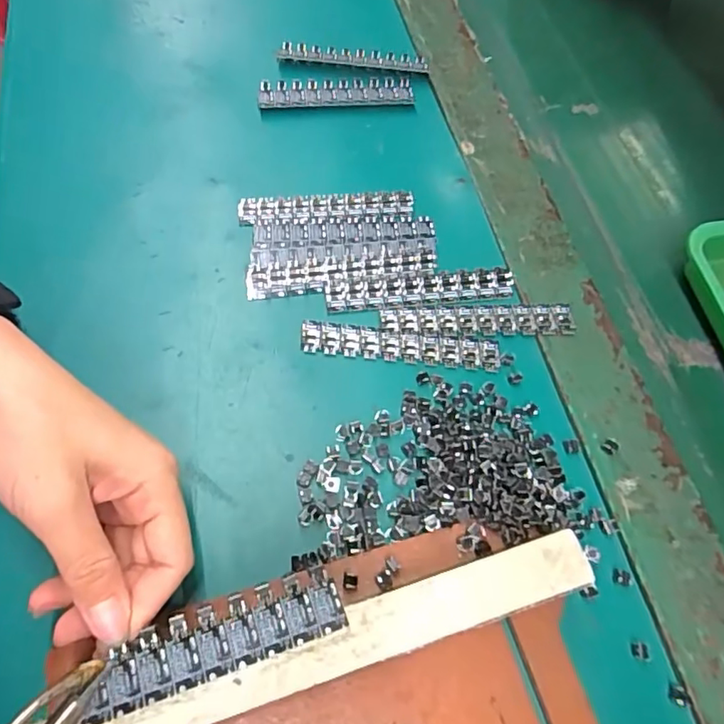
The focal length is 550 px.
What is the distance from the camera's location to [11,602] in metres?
0.232

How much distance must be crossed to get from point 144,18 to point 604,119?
353 mm

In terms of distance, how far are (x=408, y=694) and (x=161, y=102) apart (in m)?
0.372

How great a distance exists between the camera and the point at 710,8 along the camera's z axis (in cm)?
55.9

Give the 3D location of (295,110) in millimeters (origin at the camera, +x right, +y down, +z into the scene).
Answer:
(-47, -176, 364)

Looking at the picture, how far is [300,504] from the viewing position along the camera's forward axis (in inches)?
10.69

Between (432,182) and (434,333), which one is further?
(432,182)

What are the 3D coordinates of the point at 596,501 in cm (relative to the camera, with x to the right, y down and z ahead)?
(11.0, 6.4, 29.3)

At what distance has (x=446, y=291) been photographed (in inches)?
12.83

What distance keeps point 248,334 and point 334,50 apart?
0.235m

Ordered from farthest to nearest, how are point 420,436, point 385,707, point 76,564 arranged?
point 420,436
point 385,707
point 76,564

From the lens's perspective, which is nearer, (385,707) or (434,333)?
(385,707)

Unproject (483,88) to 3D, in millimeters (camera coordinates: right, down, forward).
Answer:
(88, -201, 396)

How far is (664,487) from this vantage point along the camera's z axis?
30.1 cm

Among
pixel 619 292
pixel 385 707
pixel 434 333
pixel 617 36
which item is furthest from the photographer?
pixel 617 36

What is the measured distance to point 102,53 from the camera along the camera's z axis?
0.366m

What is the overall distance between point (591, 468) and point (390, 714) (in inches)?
5.76

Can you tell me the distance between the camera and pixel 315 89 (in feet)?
1.201

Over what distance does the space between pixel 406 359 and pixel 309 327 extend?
5.6 cm

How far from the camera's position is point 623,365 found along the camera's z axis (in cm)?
32.6

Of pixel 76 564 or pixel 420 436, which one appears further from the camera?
pixel 420 436

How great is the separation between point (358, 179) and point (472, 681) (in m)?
0.268

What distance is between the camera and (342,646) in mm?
221
